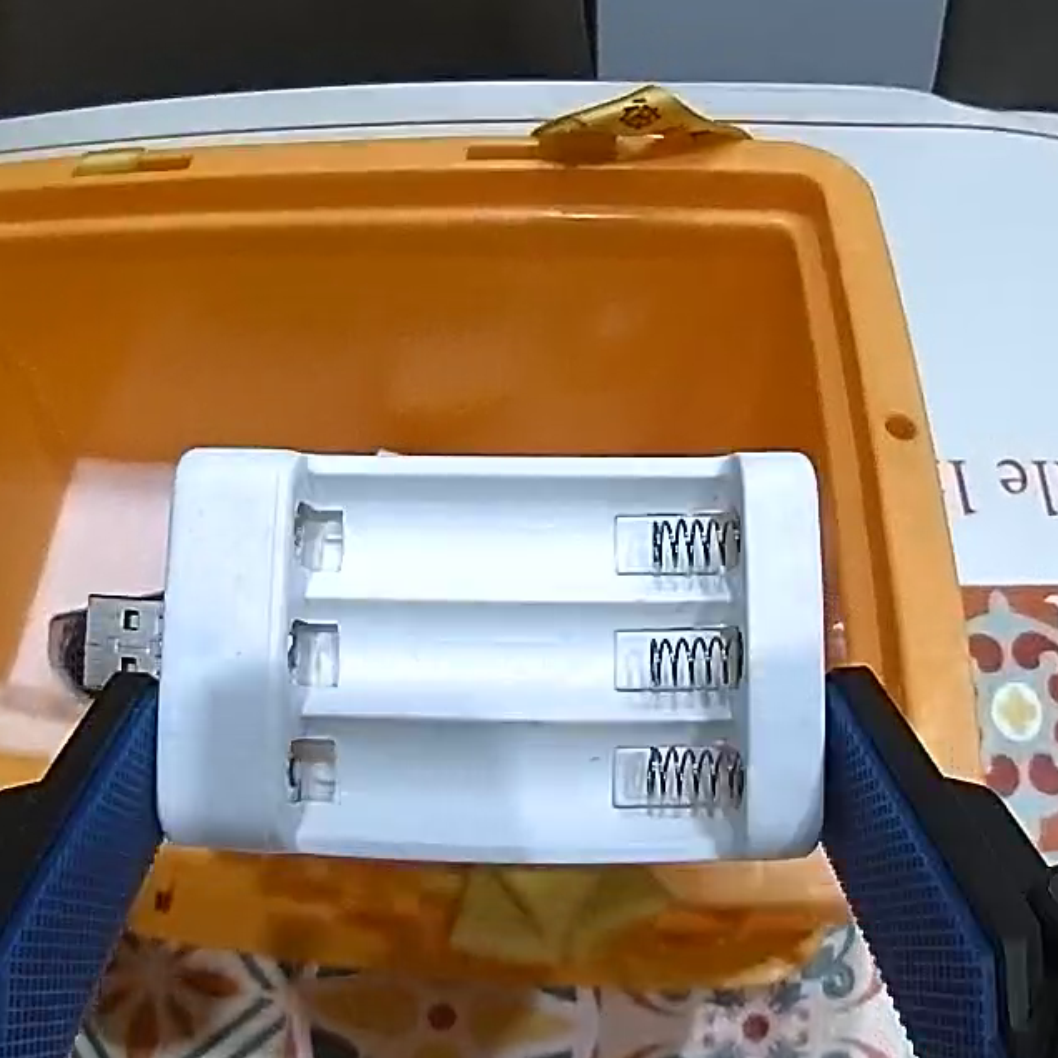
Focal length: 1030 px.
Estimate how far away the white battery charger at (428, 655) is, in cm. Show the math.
Physical size ≈ 7.2 cm
Endpoints: (159, 653), (823, 659)
Size in pixels = √((823 − 159)² + (659 − 653)²) = 664 px
Depth = focal length × physical size ÷ size in pixels = 1030 × 7.2 ÷ 664 = 11.2 cm
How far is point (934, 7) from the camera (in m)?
0.852
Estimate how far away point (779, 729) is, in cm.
10.3
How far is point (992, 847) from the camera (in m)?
0.079
